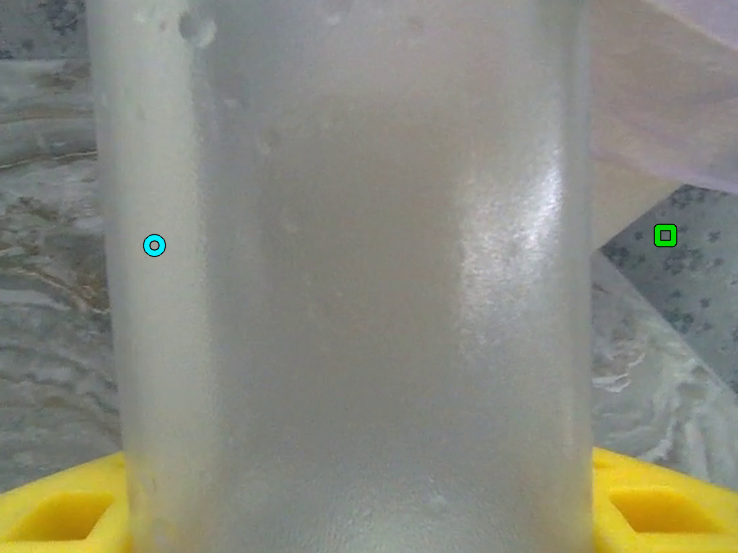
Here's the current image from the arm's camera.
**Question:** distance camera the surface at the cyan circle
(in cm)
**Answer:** 6.0 cm.

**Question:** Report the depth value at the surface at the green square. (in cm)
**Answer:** 68.3 cm.

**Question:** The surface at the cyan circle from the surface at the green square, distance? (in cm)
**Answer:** 74.7 cm.

